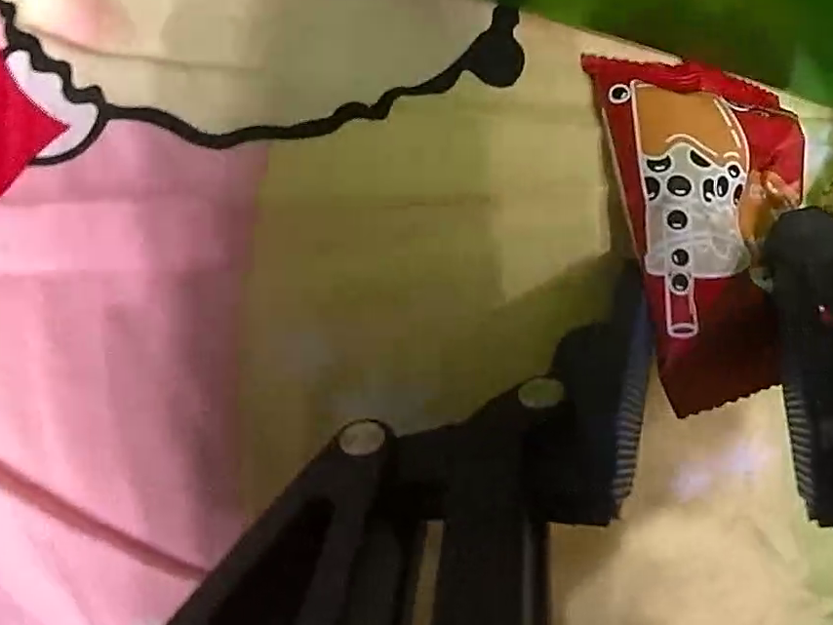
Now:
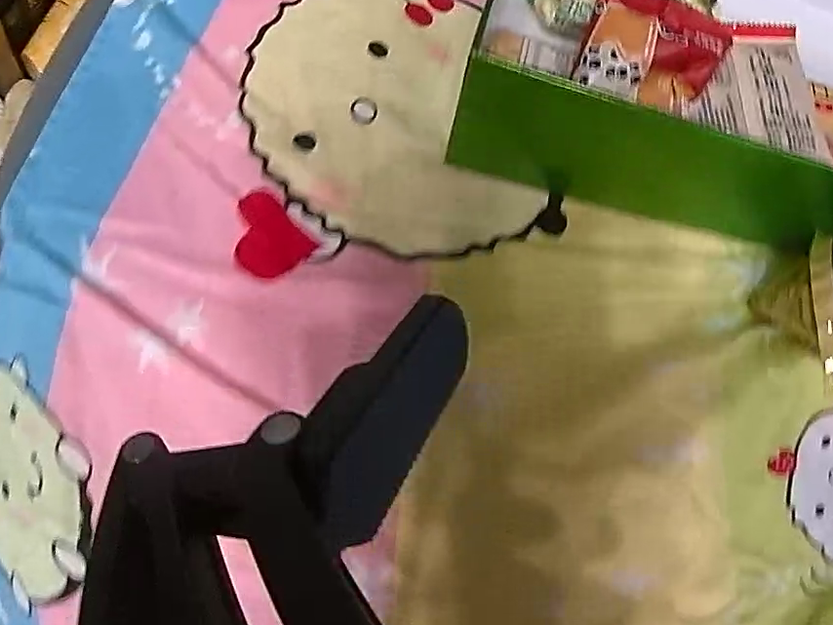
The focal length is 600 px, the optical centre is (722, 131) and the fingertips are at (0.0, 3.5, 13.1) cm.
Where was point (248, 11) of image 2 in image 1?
out of view
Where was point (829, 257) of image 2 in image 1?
out of view
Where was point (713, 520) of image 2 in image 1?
[786, 559]
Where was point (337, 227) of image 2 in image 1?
[90, 88]
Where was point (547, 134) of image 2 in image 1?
out of view
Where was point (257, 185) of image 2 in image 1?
out of view
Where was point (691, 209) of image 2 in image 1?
[728, 39]
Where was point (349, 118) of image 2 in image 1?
out of view
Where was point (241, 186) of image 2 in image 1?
out of view
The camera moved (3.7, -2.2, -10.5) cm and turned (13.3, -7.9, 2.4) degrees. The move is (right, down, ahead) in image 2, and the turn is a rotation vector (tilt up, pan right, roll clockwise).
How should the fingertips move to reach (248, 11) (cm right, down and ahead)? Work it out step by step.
Match in image 1: out of view, so can't triangulate
Depth ≈ 18.3 cm
Right of the camera ≈ -19.3 cm
Down from the camera ≈ -4.9 cm
From the fingertips = (right, down, depth) − fingertips = (-19.3, -4.9, 18.3) − (0.0, 3.5, 13.1) = (-19.3, -8.4, 5.2) cm
Is that point where the fingertips would close? no
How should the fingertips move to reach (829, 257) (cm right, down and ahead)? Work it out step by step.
Match in image 1: out of view, so can't triangulate
Depth ≈ 23.4 cm
Right of the camera ≈ 4.3 cm
Down from the camera ≈ 5.1 cm
From the fingertips = (right, down, depth) − fingertips = (4.3, 5.1, 23.4) − (0.0, 3.5, 13.1) = (4.3, 1.6, 10.3) cm
Is that point where the fingertips would close? no
